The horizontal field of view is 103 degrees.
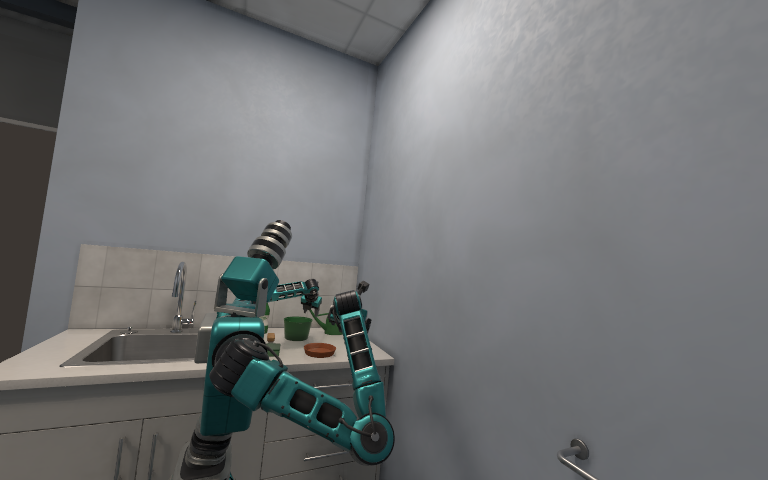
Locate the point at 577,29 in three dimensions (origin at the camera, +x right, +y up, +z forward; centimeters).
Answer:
(50.5, 54.9, 81.0)

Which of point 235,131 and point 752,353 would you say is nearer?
point 752,353

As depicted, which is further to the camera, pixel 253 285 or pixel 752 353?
pixel 253 285

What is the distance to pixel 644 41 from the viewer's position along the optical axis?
0.664 meters

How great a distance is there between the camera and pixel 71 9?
1.850 m

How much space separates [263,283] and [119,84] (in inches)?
59.48

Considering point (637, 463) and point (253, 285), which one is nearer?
point (637, 463)

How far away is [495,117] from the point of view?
1048 mm

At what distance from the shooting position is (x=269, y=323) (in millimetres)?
1818

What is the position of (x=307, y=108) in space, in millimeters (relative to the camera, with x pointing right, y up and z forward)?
(-478, 821, 1938)

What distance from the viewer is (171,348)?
1515 millimetres

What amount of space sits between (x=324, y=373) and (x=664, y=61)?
1.466 m

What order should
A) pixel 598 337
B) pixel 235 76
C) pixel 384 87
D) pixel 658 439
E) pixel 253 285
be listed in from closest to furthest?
pixel 658 439 < pixel 598 337 < pixel 253 285 < pixel 235 76 < pixel 384 87

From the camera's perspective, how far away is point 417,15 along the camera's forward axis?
1.676 metres

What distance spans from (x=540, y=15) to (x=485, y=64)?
0.742 feet

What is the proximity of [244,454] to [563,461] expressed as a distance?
116.9 cm

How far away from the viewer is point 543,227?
0.835 meters

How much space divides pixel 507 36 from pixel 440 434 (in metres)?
1.402

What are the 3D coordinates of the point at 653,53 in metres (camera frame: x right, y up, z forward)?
(0.561, 0.388, 0.646)

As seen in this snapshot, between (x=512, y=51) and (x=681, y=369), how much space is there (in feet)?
3.175

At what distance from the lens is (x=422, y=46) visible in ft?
5.207

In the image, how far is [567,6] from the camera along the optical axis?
84.5 cm

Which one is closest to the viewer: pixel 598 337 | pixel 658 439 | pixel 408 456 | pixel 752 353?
pixel 752 353
